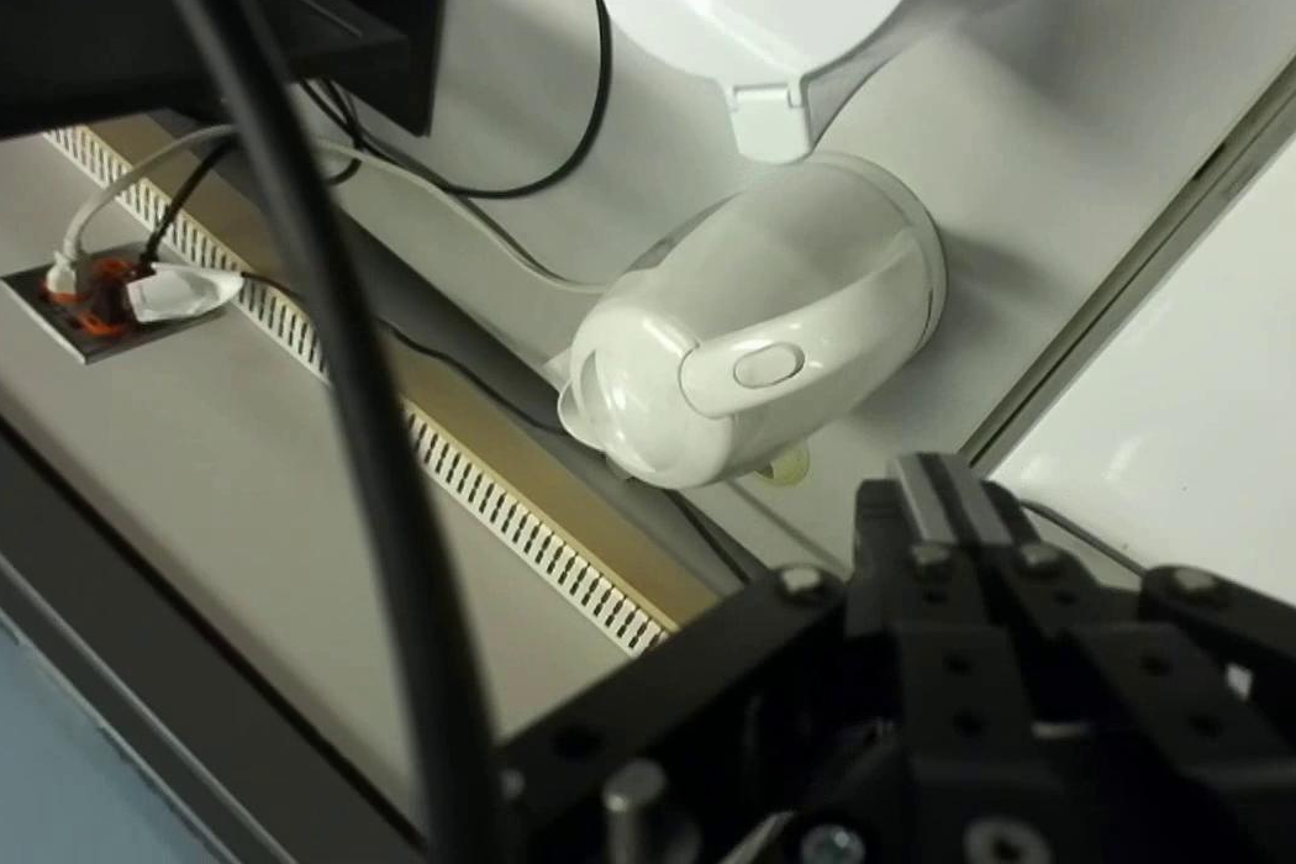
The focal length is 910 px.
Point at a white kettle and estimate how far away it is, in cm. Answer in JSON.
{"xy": [767, 316], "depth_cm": 49.1}
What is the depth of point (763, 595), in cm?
11.9
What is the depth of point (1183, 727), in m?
0.088
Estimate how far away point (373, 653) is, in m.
0.654
